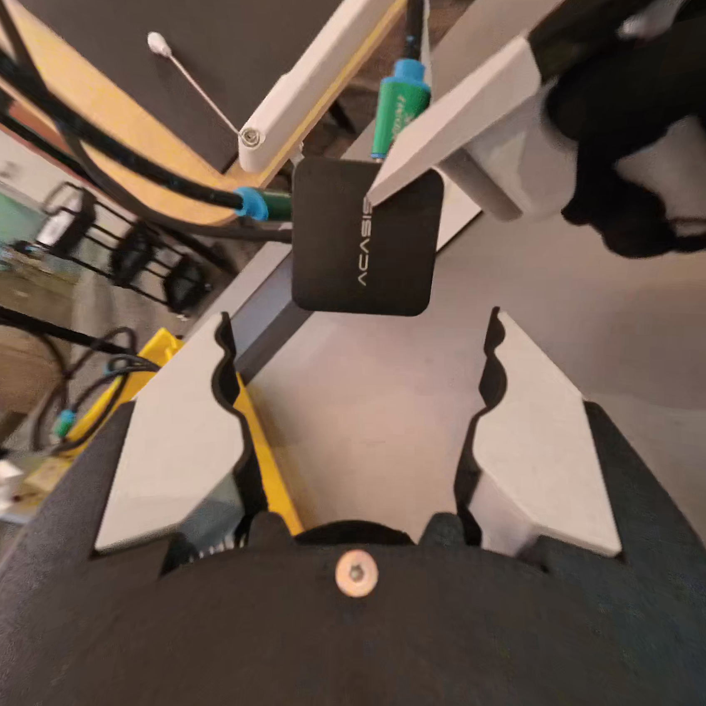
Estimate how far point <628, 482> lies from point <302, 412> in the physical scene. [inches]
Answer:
11.7 inches
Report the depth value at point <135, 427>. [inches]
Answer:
3.1 inches
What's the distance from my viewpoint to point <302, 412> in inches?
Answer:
13.4 inches
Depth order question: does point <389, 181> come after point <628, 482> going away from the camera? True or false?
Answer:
True
